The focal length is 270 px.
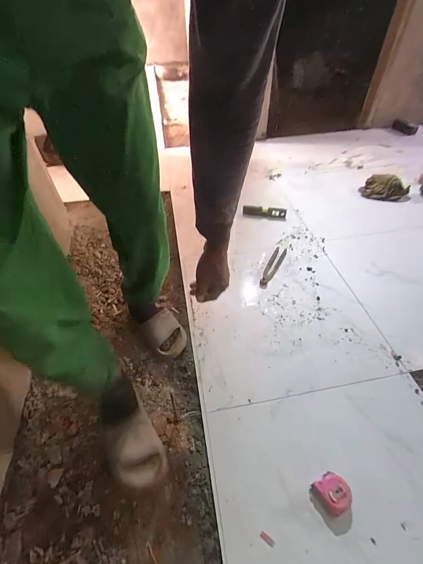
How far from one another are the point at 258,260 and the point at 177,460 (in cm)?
74.3

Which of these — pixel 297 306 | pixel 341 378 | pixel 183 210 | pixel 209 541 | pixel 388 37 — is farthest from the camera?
pixel 388 37

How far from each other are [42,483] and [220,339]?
0.583m

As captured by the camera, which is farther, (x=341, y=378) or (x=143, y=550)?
(x=341, y=378)

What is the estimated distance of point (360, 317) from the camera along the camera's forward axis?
35.53 inches

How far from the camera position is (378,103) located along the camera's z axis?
2.151m

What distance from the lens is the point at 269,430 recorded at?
2.303 feet

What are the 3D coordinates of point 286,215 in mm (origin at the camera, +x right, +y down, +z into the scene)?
(367, -324, 1320)

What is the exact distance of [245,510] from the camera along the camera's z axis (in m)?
0.593

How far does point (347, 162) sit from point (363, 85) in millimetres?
792

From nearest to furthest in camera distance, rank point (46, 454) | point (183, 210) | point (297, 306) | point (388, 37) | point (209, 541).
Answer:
1. point (209, 541)
2. point (46, 454)
3. point (297, 306)
4. point (183, 210)
5. point (388, 37)

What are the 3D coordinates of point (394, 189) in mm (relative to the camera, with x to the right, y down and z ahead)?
(941, -472, 1380)

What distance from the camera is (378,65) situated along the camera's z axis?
6.740 ft

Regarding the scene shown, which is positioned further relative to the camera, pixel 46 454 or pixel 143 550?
pixel 46 454

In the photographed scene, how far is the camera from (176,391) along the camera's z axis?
0.771 meters

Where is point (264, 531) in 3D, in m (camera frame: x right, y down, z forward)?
(0.113, 0.528, 0.569)

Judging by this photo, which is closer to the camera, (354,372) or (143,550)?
(143,550)

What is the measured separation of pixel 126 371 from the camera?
82.7cm

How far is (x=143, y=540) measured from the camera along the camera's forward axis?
0.584 m

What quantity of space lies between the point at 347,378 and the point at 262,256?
0.536m

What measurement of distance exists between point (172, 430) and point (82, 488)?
24.0 centimetres

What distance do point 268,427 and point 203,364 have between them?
0.245 metres

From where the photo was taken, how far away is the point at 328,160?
1979 mm
